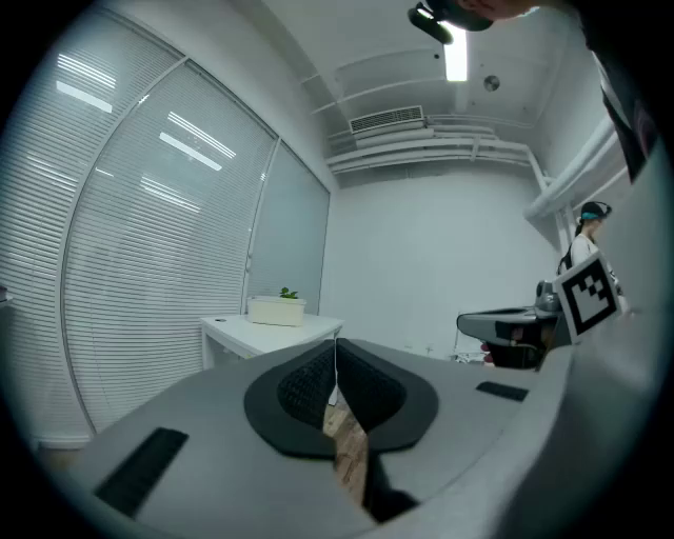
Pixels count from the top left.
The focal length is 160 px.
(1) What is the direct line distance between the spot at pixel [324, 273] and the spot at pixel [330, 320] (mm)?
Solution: 962mm.
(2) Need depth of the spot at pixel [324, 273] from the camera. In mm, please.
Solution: 2076mm.
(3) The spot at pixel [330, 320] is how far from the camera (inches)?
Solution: 46.4in.
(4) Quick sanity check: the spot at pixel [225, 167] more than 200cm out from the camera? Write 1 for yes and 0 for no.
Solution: 0
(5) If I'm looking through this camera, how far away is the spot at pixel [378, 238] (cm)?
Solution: 203.8cm.
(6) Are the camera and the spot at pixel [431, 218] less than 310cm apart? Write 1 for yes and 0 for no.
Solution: 1
